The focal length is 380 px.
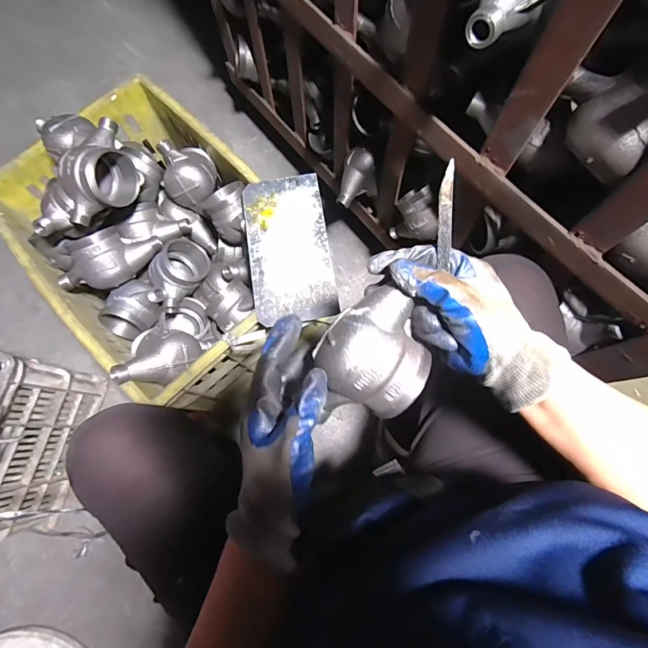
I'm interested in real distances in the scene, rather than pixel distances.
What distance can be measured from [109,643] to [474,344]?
0.878m

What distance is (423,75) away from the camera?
1.435ft

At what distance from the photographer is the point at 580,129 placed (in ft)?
1.057

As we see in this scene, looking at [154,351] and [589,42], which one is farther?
[154,351]

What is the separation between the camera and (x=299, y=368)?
37.4 cm

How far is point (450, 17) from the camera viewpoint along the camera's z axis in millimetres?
377

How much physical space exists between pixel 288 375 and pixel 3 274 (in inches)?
34.56

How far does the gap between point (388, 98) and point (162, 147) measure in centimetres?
37.6

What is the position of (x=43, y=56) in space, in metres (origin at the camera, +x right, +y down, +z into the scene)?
(-0.828, -0.789, 1.119)

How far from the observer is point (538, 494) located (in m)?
0.251

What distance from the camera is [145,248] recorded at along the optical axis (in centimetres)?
60.4

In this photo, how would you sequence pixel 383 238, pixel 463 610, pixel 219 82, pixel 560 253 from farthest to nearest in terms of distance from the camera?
pixel 219 82 > pixel 383 238 > pixel 560 253 > pixel 463 610

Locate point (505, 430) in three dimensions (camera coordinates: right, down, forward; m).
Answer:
(0.192, 0.112, 0.401)

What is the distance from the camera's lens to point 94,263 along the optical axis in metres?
0.569

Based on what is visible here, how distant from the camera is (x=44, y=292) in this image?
567 mm

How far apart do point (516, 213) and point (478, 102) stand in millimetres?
128

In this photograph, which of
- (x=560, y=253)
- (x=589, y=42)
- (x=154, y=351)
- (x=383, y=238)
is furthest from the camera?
(x=383, y=238)

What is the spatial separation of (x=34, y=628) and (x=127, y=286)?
67.0 cm

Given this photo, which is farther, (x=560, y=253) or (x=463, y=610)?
(x=560, y=253)

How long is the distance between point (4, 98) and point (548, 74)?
1394 millimetres

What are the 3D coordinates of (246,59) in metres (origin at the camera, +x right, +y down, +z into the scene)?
(-0.160, -0.545, 0.780)

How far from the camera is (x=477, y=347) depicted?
291mm

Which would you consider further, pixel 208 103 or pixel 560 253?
pixel 208 103
